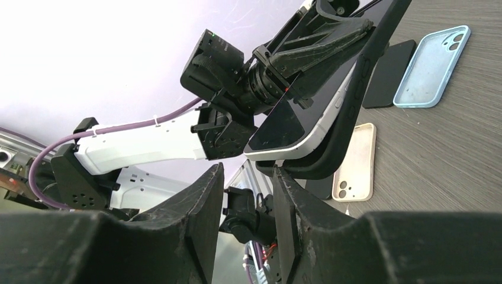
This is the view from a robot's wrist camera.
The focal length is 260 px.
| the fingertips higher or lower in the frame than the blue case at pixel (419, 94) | lower |
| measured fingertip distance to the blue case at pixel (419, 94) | 16.3in |
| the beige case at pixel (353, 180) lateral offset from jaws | right: 7.2in |
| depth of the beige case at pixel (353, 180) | 18.0in |
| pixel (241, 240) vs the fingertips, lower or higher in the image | lower |
